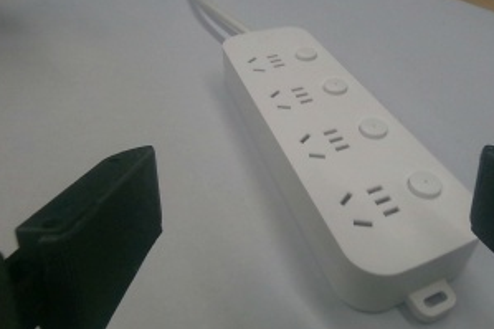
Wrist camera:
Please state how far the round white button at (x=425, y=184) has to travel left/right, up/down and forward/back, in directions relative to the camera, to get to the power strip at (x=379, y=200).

Left: 2.2 centimetres, down: 0.6 centimetres and back: 0.6 centimetres.

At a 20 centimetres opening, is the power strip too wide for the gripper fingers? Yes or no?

No.

